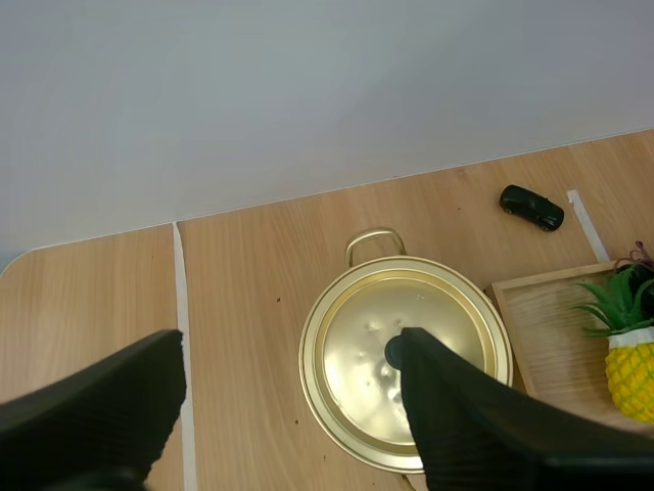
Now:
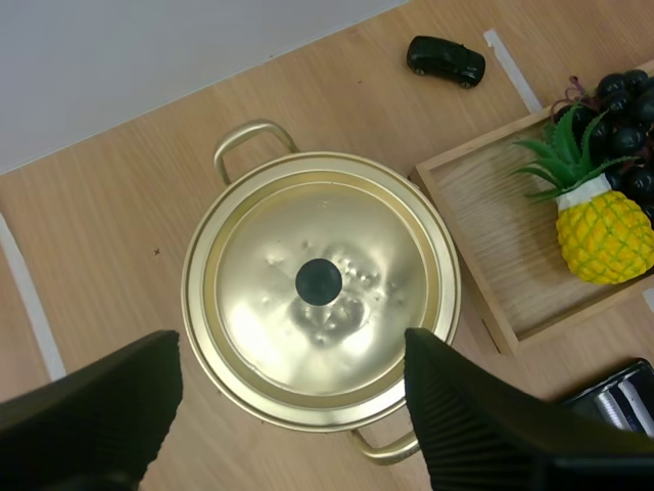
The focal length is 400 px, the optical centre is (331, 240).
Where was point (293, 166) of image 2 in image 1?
[400, 264]
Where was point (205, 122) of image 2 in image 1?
[336, 214]
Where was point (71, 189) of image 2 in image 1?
[230, 240]
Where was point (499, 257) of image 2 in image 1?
[550, 375]
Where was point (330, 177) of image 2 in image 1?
[425, 278]
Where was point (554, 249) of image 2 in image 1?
[602, 380]
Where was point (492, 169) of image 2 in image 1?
[556, 300]
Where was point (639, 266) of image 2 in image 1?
out of view
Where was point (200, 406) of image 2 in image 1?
[280, 429]
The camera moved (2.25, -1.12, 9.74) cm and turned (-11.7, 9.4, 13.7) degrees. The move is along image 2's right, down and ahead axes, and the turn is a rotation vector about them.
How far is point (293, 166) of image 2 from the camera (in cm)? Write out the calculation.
Match in image 1: (400, 264)
Lens distortion: small
With the camera's turn undone = (400, 264) rotated by (11.7, -9.4, -13.7) degrees = (328, 173)
Shift in x = 328 - 293 = 35 px
Pixels from centre = 328 - 331 = -3 px
Depth = (focal length × move right - pixels from centre × move ahead) / shift = (400 × 2.25 - (-3) × 9.74) / 35 = (900 - (-29.22)) / 35 = 929.22 / 35 = 26.5 cm
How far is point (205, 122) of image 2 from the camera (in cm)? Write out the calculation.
Match in image 1: (336, 214)
Lens distortion: small
With the camera's turn undone = (336, 214) rotated by (11.7, -9.4, -13.7) degrees = (253, 137)
Shift in x = 253 - 205 = 48 px
Pixels from centre = 253 - 331 = -78 px
Depth = (focal length × move right - pixels from centre × move ahead) / shift = (400 × 2.25 - (-78) × 9.74) / 48 = (900 - (-759.72)) / 48 = 1659.72 / 48 = 34.6 cm
